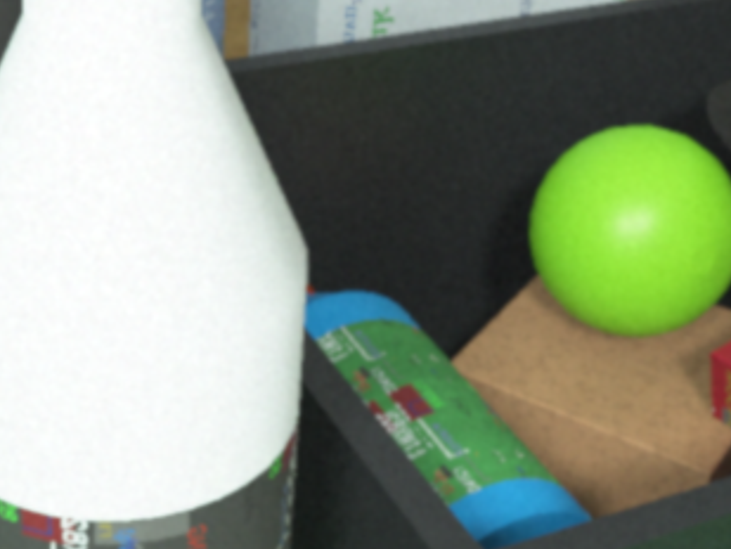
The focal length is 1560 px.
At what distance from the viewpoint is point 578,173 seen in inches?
20.58

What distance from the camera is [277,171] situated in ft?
1.85

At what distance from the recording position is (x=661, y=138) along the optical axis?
52.6 centimetres

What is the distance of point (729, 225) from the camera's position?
522 mm

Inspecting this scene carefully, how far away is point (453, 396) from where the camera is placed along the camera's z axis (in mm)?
471

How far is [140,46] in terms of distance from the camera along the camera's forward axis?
26.9 centimetres

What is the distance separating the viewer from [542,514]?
1.406ft

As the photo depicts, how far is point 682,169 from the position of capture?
1.691ft

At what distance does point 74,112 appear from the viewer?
27.0 cm
